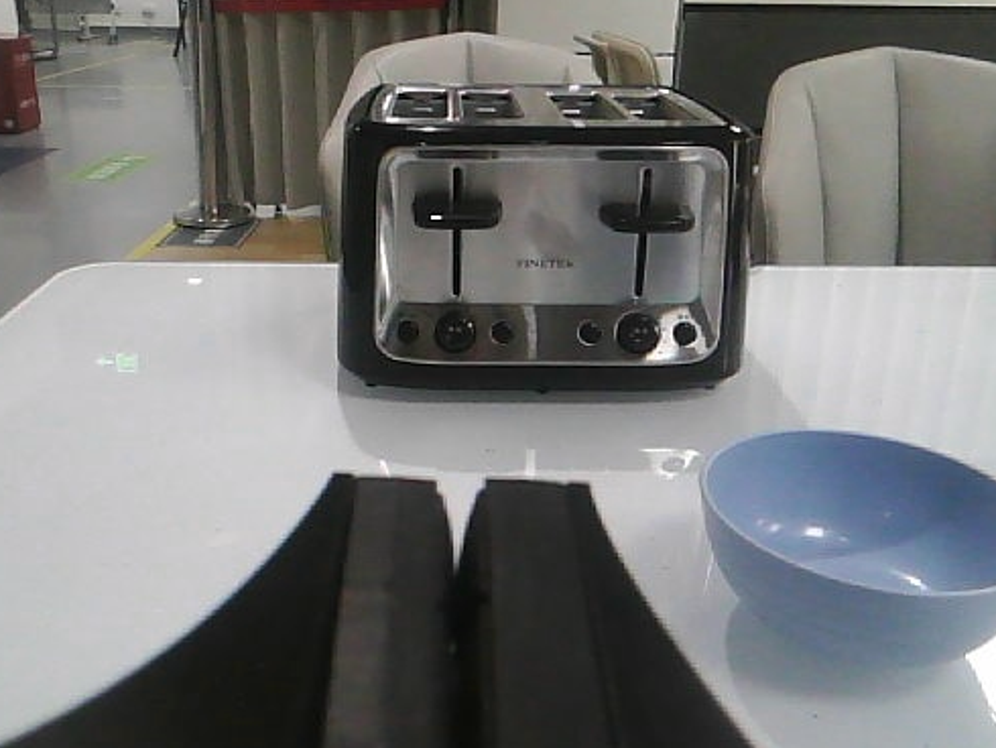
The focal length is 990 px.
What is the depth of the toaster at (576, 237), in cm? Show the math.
Actual span ≈ 25.4 cm
Edges: (340, 233), (746, 241)
Apparent span = √((746 - 340)² + (241 - 233)²) = 406 px
Distance from the camera = focal length · actual span / apparent span = 990 · 25.4 / 406 = 61.9 cm
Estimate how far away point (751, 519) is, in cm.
46.9
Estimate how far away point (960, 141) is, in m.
1.408
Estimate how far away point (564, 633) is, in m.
0.086
